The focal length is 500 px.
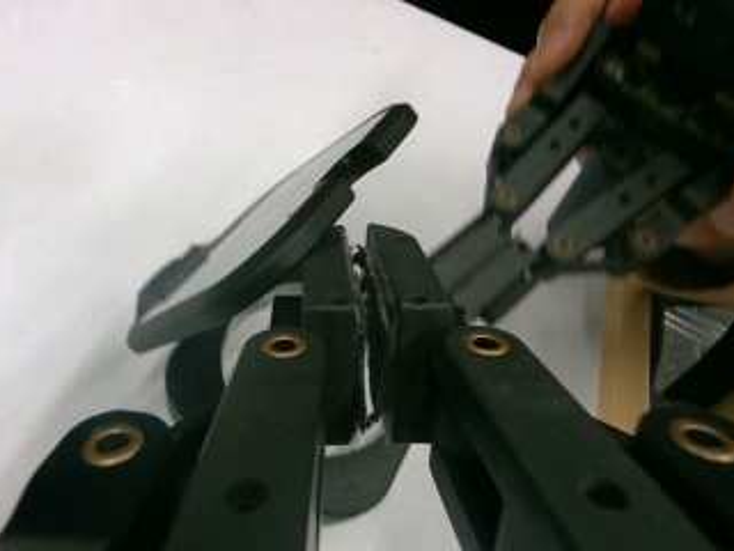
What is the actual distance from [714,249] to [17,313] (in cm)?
30.1

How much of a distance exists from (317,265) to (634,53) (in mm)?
128

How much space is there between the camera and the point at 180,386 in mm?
211

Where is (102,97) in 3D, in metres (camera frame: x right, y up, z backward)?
(-0.165, 0.111, -0.295)

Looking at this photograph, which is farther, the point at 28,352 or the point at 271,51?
the point at 271,51

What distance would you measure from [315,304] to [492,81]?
0.42 metres

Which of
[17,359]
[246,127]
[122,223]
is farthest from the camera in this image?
[246,127]

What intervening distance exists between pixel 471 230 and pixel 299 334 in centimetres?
8.7

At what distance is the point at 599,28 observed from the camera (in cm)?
16.2

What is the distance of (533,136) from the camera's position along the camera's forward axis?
0.16 metres

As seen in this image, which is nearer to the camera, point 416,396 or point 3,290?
point 416,396

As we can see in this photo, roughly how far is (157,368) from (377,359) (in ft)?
0.52

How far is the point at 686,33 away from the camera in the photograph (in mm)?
146

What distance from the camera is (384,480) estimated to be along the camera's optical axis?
0.22 metres

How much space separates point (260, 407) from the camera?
6.3cm

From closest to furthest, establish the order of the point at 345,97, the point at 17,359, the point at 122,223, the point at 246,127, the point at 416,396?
the point at 416,396 < the point at 17,359 < the point at 122,223 < the point at 246,127 < the point at 345,97

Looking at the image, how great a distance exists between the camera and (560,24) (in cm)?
16.3

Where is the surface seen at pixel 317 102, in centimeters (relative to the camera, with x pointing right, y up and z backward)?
(-3.6, 12.6, -35.9)

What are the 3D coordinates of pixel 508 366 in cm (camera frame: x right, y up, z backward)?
(2.0, -1.3, -7.3)

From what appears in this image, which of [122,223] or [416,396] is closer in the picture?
[416,396]

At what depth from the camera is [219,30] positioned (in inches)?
14.67

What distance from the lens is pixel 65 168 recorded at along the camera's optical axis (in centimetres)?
25.7
